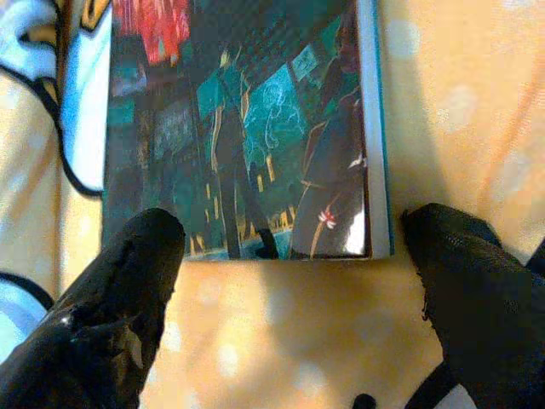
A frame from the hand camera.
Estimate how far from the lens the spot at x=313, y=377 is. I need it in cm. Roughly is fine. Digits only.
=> 12
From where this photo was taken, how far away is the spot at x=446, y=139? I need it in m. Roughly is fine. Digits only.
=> 0.10
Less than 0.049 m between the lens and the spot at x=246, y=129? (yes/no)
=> no
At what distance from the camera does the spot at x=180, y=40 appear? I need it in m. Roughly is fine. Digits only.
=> 0.15
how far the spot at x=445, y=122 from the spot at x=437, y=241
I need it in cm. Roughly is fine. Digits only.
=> 4
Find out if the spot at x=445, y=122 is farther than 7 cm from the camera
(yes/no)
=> yes
